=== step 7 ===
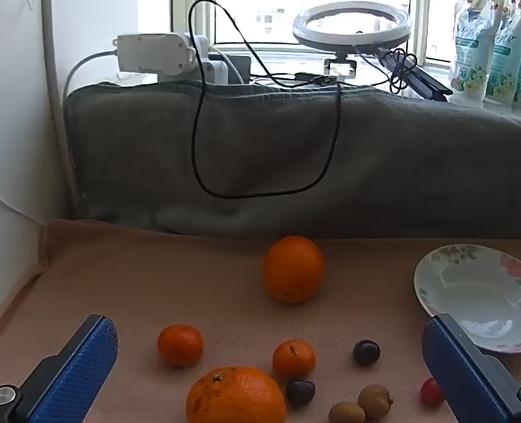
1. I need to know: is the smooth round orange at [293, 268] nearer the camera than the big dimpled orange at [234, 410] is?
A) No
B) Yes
A) No
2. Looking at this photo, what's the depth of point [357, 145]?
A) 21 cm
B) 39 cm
B) 39 cm
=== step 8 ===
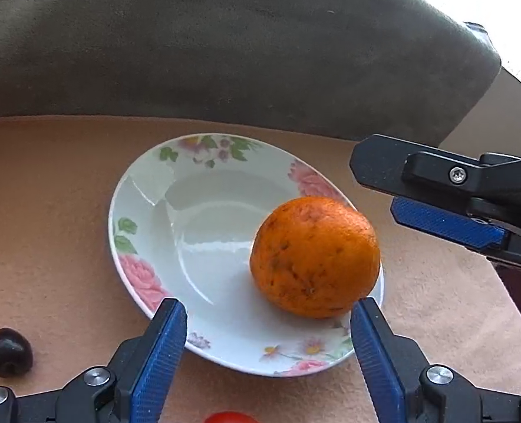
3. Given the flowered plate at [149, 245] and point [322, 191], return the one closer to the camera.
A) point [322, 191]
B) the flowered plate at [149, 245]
B) the flowered plate at [149, 245]
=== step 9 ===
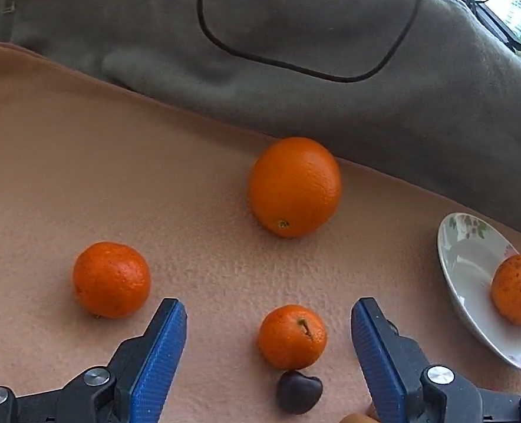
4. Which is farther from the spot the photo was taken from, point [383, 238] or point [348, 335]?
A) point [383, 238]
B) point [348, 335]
A) point [383, 238]
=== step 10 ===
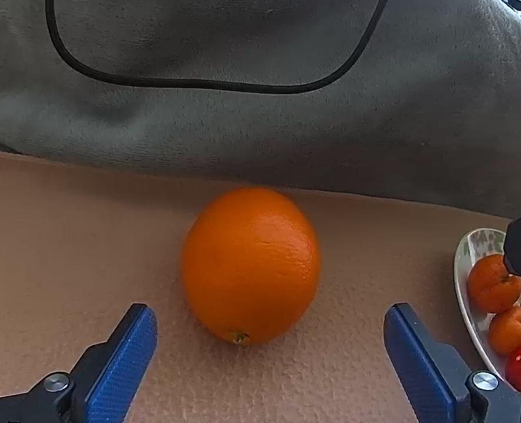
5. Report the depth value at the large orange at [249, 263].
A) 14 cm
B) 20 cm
A) 14 cm
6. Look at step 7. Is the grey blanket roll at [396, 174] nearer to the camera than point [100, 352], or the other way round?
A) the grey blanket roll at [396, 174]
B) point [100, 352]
B) point [100, 352]
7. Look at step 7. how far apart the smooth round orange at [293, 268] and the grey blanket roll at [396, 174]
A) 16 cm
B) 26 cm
A) 16 cm
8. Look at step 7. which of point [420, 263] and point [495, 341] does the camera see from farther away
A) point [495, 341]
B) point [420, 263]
B) point [420, 263]
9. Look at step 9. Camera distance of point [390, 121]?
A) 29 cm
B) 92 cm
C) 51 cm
A) 29 cm
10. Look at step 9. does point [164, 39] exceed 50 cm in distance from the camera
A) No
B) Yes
A) No
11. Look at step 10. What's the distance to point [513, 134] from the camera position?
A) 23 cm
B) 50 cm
A) 23 cm
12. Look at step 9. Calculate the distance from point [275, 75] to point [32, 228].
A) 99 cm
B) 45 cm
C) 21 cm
C) 21 cm
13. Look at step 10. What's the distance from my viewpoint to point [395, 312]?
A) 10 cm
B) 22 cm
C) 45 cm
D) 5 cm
A) 10 cm
